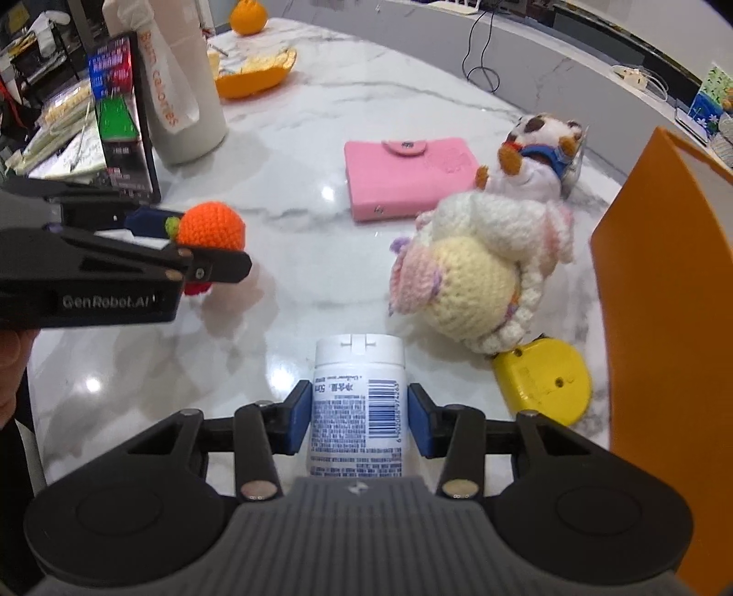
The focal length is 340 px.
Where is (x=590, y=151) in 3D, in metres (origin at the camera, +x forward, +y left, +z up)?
(0.948, -0.843, 0.577)

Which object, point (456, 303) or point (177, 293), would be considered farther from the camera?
point (456, 303)

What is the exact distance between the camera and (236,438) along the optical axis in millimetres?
76

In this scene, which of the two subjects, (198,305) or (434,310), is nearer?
(434,310)

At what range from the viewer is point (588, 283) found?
21.1cm

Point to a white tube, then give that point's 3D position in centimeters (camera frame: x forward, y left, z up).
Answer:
[358, 394], at (12.6, 0.1, -3.1)

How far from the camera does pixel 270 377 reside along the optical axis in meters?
0.187

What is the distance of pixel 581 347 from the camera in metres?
0.188

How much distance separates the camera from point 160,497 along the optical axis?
0.159 ft

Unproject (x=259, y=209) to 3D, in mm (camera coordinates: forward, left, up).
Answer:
(251, 78, 78)

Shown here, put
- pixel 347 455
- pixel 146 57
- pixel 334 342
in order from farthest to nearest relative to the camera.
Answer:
1. pixel 146 57
2. pixel 334 342
3. pixel 347 455

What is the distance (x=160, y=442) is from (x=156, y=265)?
0.072 m

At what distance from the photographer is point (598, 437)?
160mm

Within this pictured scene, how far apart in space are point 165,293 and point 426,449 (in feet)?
0.351

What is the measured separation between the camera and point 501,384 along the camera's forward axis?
17.6 cm

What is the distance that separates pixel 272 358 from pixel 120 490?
14.5 centimetres

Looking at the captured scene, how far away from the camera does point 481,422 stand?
8.5cm

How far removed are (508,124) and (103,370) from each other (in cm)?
43.9
